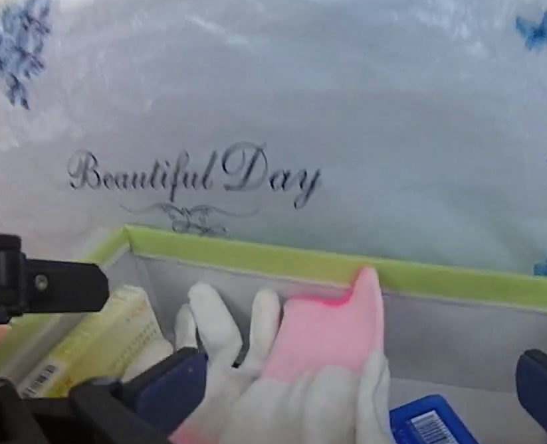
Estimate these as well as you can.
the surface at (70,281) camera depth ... 14.6 cm
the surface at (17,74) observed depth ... 28.9 cm
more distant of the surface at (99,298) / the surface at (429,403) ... the surface at (429,403)
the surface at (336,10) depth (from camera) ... 21.2 cm
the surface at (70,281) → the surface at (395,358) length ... 19.1 cm
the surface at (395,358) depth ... 26.9 cm
